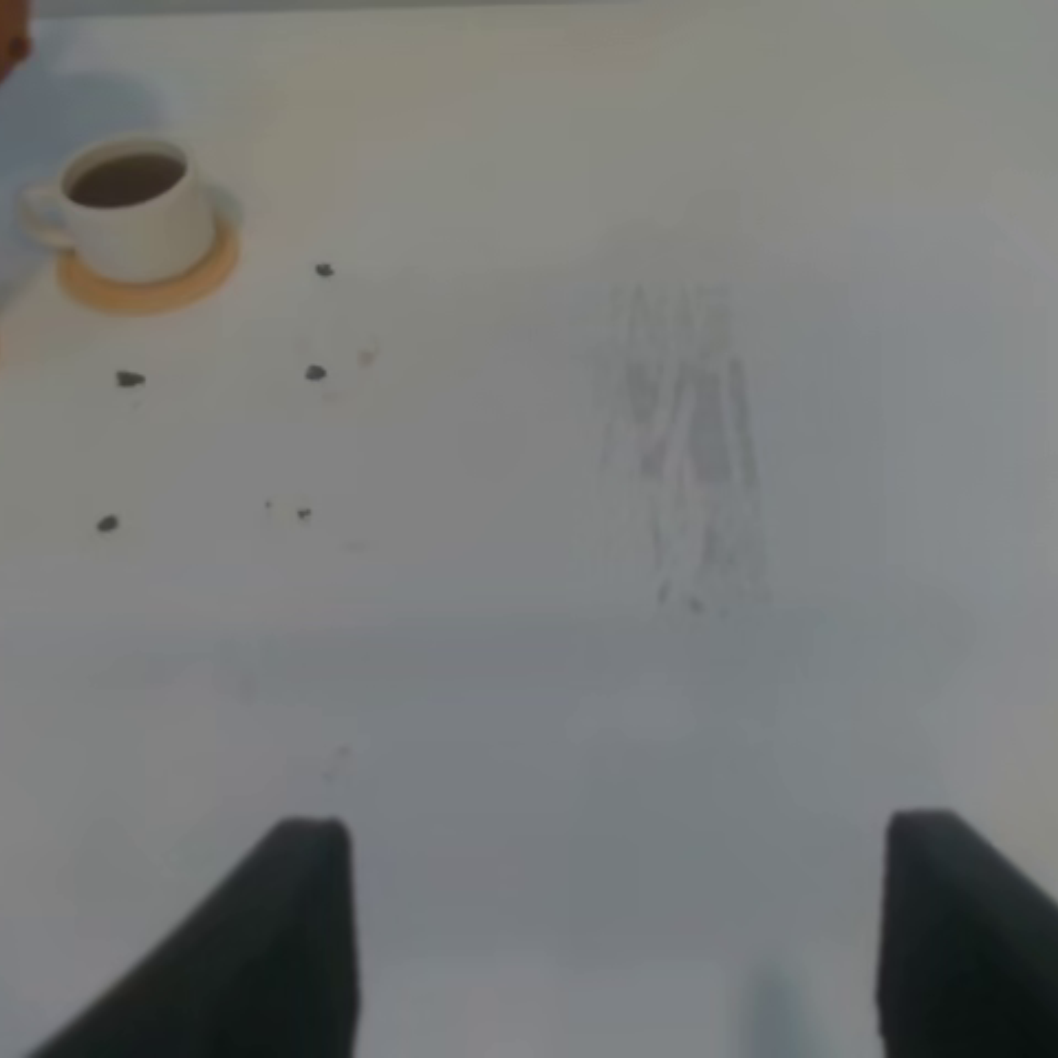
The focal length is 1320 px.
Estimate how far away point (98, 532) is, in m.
0.470
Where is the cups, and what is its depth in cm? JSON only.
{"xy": [128, 199], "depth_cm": 54.3}
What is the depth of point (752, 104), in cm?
62.7
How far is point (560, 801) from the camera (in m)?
0.396
